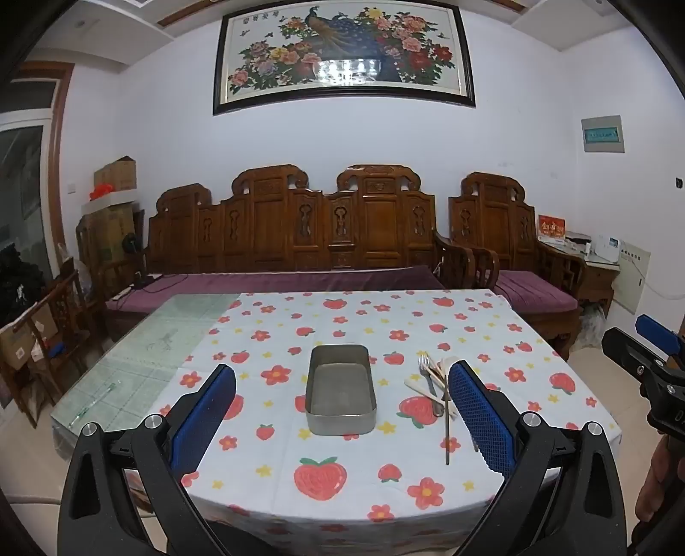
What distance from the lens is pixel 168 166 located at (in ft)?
5.03

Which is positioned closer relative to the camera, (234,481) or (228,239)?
(234,481)

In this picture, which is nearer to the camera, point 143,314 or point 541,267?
point 143,314

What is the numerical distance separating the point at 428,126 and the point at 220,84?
1498 millimetres

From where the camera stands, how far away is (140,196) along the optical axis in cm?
161.4

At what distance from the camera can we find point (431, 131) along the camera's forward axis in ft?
4.62

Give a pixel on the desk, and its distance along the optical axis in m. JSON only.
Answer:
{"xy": [141, 372], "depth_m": 0.526}

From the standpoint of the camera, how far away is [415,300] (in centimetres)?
91.1

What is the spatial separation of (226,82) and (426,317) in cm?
197.6

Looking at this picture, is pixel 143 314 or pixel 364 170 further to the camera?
pixel 364 170

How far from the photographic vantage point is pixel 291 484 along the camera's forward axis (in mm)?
312

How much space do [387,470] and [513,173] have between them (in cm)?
194.6

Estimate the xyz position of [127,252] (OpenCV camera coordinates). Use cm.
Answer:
(-153.3, -27.6, 140.8)

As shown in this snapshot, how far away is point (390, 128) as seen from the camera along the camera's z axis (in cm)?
142.4

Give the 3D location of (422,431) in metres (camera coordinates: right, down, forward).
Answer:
(0.142, 0.248, 0.402)

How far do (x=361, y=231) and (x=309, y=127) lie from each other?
77.0 centimetres

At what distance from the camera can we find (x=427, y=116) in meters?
1.37

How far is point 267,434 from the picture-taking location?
0.41 m
